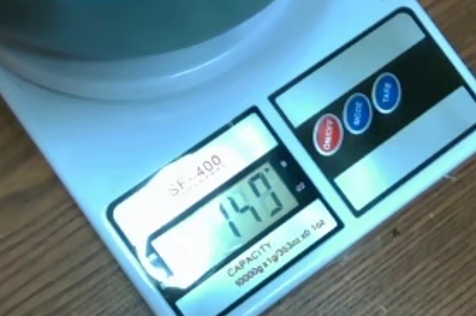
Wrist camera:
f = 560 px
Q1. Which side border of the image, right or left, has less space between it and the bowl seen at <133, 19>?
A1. Left.

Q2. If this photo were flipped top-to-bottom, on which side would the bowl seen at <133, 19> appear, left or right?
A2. Left.

